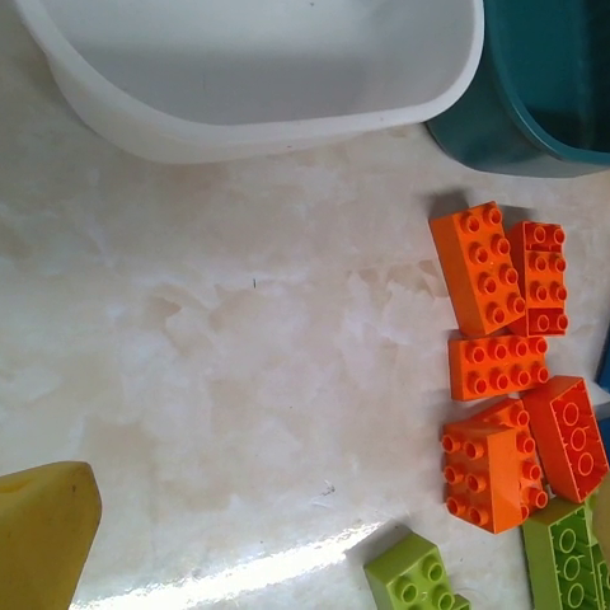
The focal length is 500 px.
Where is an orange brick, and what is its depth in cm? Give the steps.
Pixel: (472, 244)
Edge pixels: (463, 213), (496, 329)
Apparent size = sqrt((496 - 463)**2 + (329 - 213)**2) = 121 px
True size ~ 6.1 cm
Distance = focal length * true size / apparent size = 500 * 6.1 / 121 = 25.2 cm
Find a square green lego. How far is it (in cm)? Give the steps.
Pixel: (557, 533)
Edge pixels: (528, 561), (591, 551)
Apparent size = sqrt((591 - 528)**2 + (561 - 551)**2) = 64 px
True size ~ 3.6 cm
Distance = focal length * true size / apparent size = 500 * 3.6 / 64 = 28.1 cm
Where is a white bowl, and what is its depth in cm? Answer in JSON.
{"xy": [183, 81], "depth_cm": 20.1}
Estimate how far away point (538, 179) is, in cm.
30.6
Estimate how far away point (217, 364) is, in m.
0.206
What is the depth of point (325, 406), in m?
0.230
